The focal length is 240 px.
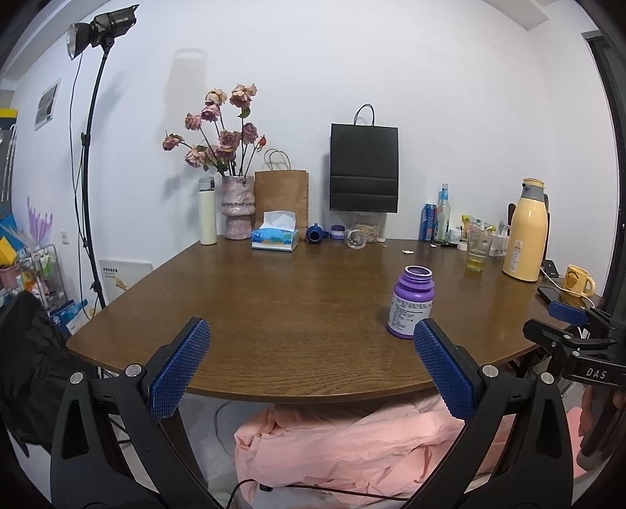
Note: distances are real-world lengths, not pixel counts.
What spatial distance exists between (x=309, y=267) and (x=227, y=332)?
0.319 meters

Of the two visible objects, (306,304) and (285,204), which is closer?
(306,304)

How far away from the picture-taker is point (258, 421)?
0.289 metres

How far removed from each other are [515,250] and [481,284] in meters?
0.196

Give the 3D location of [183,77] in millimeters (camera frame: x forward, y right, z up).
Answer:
(765, -575, 772)

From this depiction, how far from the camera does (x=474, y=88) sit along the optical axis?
80.2cm

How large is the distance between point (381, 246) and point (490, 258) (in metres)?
0.454

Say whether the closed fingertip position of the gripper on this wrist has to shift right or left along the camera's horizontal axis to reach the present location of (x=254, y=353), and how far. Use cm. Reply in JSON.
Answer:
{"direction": "left", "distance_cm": 7.2}

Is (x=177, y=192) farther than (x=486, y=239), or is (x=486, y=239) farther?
(x=177, y=192)

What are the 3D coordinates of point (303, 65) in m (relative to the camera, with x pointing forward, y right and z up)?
(0.787, -0.033, 0.759)

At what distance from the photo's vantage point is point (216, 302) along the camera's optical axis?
1.326 feet

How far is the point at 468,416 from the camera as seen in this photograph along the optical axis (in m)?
0.051

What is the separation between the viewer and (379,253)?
76.6 cm

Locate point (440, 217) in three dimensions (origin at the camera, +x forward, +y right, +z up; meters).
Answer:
(0.942, 0.566, 0.137)

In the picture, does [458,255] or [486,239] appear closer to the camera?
[486,239]

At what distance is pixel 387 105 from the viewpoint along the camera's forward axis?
2.767 feet

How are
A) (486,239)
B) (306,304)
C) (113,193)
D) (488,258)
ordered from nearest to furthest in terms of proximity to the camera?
(306,304) < (486,239) < (488,258) < (113,193)

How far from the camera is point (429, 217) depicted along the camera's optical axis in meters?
0.942

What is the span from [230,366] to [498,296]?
570mm

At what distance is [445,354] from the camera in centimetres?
7.5

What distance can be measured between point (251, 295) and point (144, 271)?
0.909 metres

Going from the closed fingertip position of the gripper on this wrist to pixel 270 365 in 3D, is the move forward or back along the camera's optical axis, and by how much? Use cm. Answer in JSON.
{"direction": "forward", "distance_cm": 13.3}

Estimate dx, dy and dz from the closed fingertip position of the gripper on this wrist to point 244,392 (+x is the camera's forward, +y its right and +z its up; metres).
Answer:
(0.084, -0.070, -0.117)

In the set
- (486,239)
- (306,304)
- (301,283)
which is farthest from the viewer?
(486,239)

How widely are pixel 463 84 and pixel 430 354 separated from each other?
51.70 inches

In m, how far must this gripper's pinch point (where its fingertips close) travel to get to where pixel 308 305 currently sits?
0.293

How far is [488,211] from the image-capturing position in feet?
3.218
